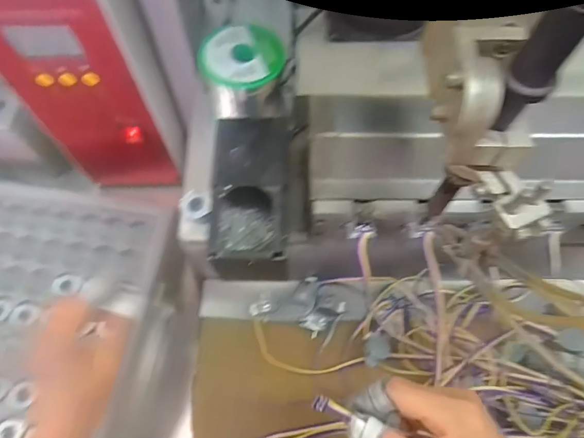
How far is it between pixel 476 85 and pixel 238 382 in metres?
0.339

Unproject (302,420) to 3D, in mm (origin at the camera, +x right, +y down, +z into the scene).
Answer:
(10, 189, 387)

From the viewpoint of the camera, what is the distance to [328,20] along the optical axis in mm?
310

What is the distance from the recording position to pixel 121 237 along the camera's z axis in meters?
0.478

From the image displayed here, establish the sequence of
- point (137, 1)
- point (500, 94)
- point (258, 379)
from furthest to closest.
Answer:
1. point (258, 379)
2. point (137, 1)
3. point (500, 94)

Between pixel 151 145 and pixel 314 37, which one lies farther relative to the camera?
pixel 151 145

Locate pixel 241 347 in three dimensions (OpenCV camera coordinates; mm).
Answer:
(-49, 126, 405)

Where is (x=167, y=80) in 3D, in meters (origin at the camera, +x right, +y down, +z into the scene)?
(-0.123, -0.138, 0.409)

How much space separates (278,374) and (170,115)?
28.5cm

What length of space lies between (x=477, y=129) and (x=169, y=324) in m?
0.429

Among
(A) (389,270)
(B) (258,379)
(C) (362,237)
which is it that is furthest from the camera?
(A) (389,270)

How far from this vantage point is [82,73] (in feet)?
1.181

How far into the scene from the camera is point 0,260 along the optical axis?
18.03 inches

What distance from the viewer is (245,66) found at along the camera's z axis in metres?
0.330

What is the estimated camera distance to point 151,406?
0.457m

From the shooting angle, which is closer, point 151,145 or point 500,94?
point 500,94

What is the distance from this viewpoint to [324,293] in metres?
0.418

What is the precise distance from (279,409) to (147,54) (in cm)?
35.2

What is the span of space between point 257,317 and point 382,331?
0.125 metres

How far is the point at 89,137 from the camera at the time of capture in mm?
452

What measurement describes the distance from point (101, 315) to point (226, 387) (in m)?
0.140

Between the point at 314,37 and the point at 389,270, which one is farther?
the point at 389,270

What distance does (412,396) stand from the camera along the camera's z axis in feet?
0.783
